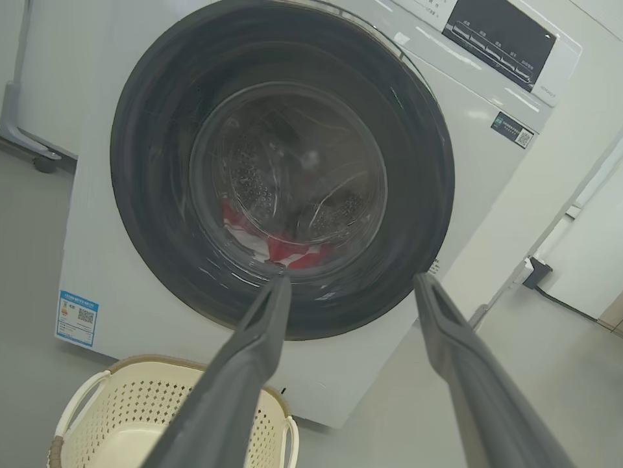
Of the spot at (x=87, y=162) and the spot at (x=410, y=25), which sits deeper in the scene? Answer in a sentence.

Out of the spot at (x=87, y=162) and the spot at (x=410, y=25), the one further from the camera is the spot at (x=87, y=162).

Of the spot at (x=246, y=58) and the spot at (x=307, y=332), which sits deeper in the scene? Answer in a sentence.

Out of the spot at (x=246, y=58) and the spot at (x=307, y=332), the one further from the camera is the spot at (x=307, y=332).

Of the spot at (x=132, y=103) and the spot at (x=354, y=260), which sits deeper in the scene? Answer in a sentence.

Out of the spot at (x=132, y=103) and the spot at (x=354, y=260), the one further from the camera is the spot at (x=354, y=260).

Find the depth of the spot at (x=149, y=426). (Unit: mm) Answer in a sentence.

Looking through the camera, the spot at (x=149, y=426) is about 508 millimeters away.

